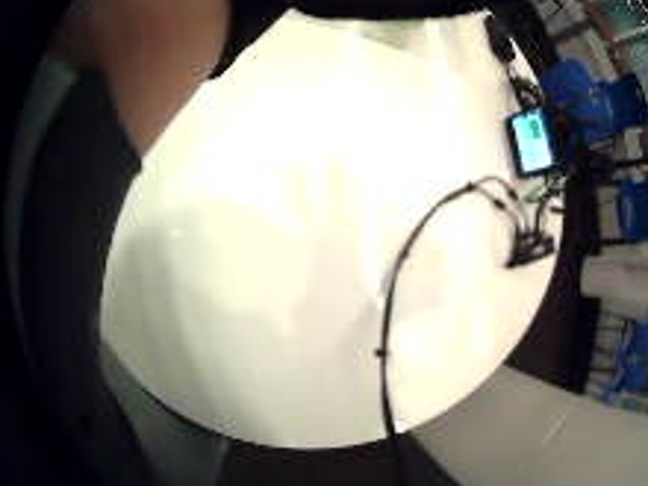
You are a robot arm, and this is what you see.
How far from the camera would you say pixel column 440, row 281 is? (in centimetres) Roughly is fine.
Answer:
28cm
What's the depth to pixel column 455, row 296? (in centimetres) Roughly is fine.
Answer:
28cm
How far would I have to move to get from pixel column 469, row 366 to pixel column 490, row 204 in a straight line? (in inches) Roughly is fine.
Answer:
10in
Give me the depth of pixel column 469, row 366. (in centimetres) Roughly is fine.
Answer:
28cm
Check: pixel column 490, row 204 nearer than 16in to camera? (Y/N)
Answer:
Y
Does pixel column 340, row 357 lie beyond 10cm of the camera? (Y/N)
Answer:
Y
